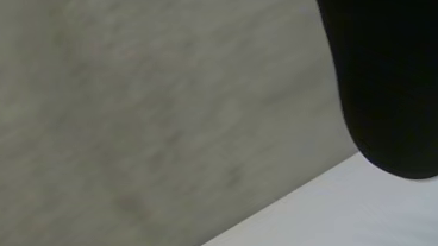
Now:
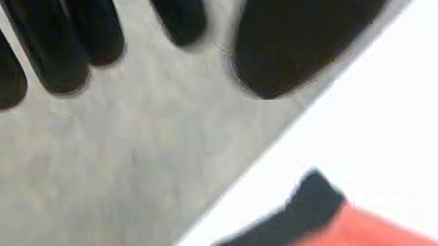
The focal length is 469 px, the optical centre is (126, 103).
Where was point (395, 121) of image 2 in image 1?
out of view
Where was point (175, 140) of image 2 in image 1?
out of view
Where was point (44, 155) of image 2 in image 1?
out of view
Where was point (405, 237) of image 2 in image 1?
out of view
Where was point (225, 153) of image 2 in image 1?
out of view
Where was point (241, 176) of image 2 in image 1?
out of view
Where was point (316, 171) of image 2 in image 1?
out of view
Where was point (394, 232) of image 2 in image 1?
out of view
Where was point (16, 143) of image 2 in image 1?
out of view
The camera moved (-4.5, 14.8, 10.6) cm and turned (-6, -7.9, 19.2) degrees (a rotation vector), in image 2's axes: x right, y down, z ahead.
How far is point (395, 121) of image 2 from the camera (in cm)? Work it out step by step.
In image 1: out of view, so can't triangulate
Estimated depth: about 40.4 cm
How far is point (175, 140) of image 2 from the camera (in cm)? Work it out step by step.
In image 1: out of view, so can't triangulate
Estimated depth: about 53.6 cm
